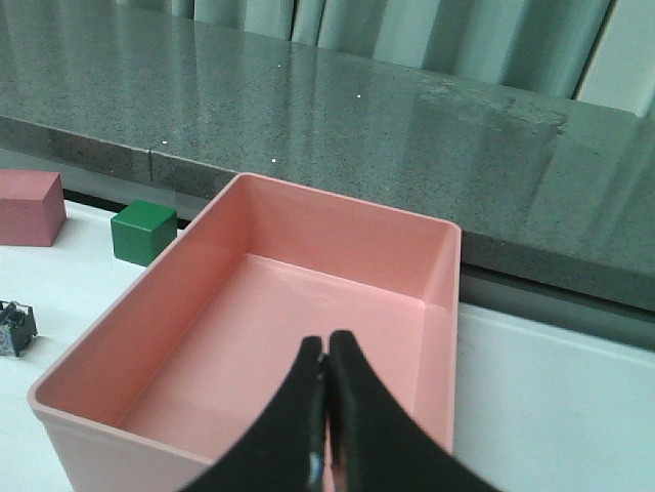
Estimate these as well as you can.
The estimated depth of the surface at <179, 84> from the camera is 0.76 m.
The distance separating the surface at <192, 116> and the surface at <179, 84> is roughly 0.13 m.
Measured from the camera, the surface at <192, 116> is 0.67 m away.
Seen from the camera, the surface at <538, 275> lies at a depth of 0.53 m.
From the lens, the surface at <98, 159> is about 0.58 m away.
